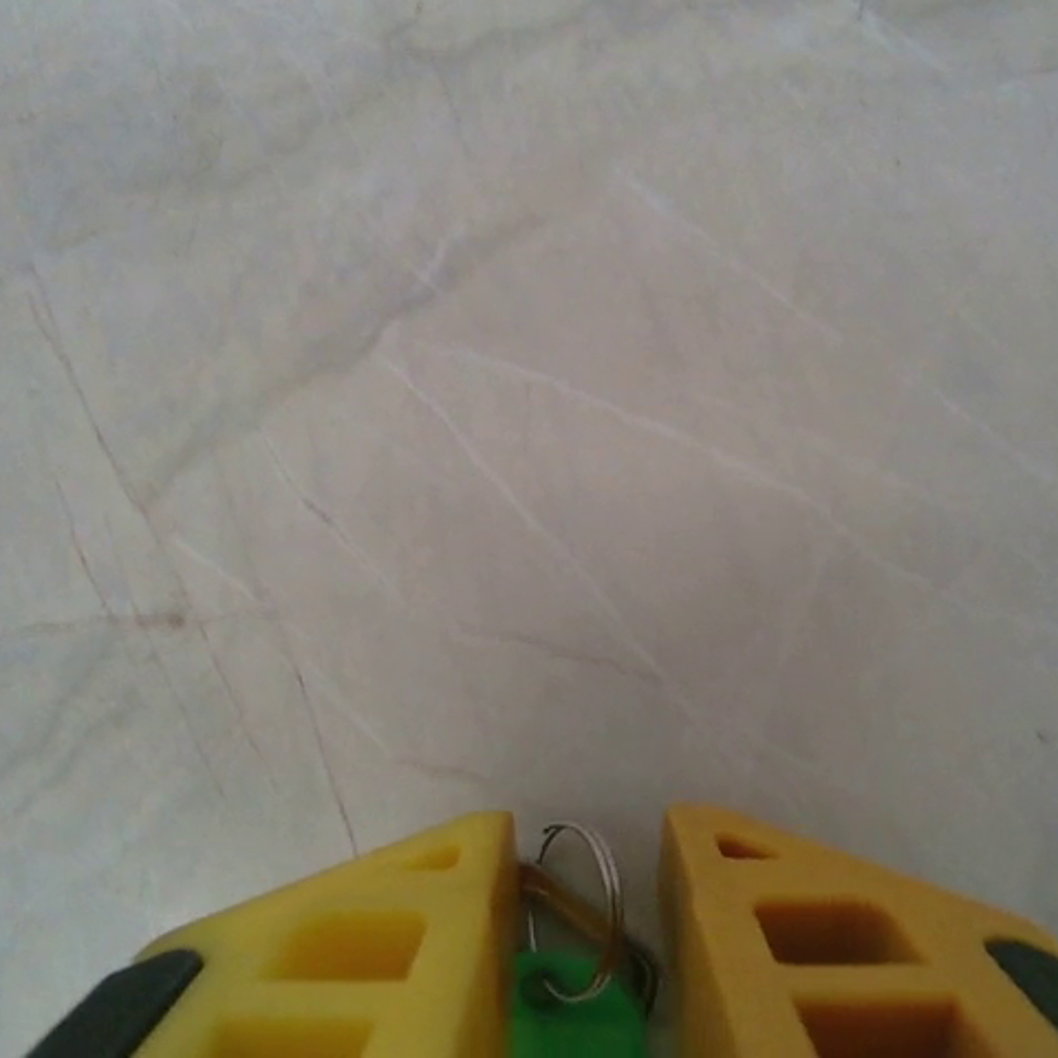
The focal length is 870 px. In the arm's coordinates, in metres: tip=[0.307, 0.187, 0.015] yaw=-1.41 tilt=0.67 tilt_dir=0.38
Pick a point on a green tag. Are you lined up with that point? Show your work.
Green tag: at (616, 1019)
Spot straight below the gripper: (594, 851)
Offset right in the image ≈ 0.003 m
Offset up in the image ≈ -0.016 m
Image right, in the arm's axes = (cos(yaw), sin(yaw)) = (cos(-1.41), sin(-1.41)) = (0.160, -0.987)
Image up, in the arm's axes = (-sin(yaw), cos(yaw)) = (0.987, 0.160)
Move = offset right · image right + offset up · image up = 0.003 · (0.160, -0.987) + (-0.016) · (0.987, 0.160) = (-0.015, -0.006) m
Goal = tip + move = (0.307, 0.187) + (-0.015, -0.006) = (0.292, 0.181) m
Distance to move = √((-0.015)² + (-0.006)²) = 0.016 m
Lined up (within 0.02 m)? 0.016 < 0.02, so yes
